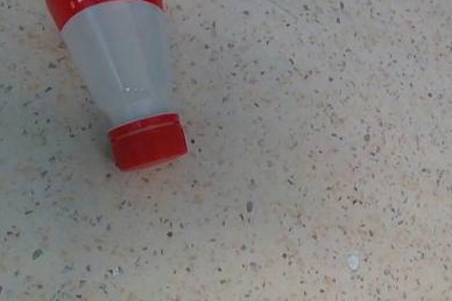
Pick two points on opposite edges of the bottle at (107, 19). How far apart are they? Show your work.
Real span ≈ 4.2 cm
Endpoints: (61, 34), (163, 2)
Span in pixels = √((163 - 61)² + (34 - 2)²) = 107 px
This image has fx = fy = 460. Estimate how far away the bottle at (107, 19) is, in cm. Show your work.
Distance from the camera = focal length × real span / span in pixels = 460 × 4.2 / 107 = 18.1 cm
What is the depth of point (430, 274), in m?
0.253
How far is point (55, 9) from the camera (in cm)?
17.5
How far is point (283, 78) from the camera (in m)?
0.245
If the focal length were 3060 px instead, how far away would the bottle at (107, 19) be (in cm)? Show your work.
Distance from the camera = focal length × real span / span in pixels = 3060 × 4.2 / 107 = 120.1 cm
